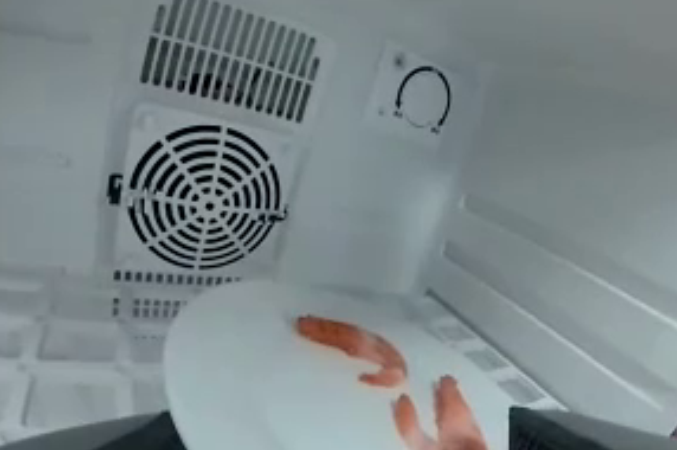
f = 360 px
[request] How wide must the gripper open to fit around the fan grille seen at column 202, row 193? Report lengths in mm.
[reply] My estimate is 80 mm.
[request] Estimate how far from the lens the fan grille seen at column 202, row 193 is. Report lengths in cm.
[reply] 17.1 cm.
